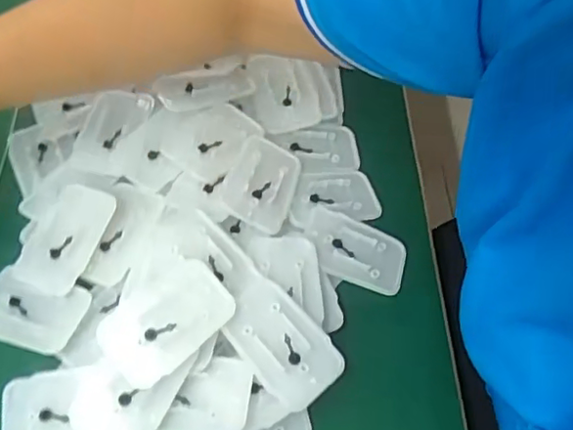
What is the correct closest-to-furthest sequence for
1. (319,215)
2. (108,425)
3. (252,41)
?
(108,425)
(252,41)
(319,215)

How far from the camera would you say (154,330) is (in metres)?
0.324

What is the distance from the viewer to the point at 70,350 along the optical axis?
13.47 inches

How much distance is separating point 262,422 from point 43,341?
0.133 metres

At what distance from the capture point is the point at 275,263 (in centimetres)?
35.9

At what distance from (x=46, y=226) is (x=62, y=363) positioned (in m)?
0.086

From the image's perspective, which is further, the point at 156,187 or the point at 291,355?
the point at 156,187

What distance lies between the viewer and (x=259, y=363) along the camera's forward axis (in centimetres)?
32.6

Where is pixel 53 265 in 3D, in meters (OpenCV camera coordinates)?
(-0.140, 0.030, 0.361)

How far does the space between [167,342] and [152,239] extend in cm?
6.8

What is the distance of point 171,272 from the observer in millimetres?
340

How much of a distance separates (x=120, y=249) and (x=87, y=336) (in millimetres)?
55

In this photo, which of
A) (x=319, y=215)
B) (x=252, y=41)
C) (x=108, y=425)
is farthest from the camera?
(x=319, y=215)

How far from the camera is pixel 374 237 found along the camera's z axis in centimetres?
38.7

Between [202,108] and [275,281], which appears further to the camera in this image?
[202,108]

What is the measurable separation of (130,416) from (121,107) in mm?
207

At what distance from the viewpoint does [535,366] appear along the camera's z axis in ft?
0.861

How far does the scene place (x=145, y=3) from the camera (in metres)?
0.322

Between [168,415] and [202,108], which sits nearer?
[168,415]

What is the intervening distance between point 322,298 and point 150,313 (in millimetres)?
99

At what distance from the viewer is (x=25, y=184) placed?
403 millimetres

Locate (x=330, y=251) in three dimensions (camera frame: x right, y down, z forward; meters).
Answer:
(0.028, 0.023, 0.373)

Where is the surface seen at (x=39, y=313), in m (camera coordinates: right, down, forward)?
(-0.143, 0.057, 0.350)
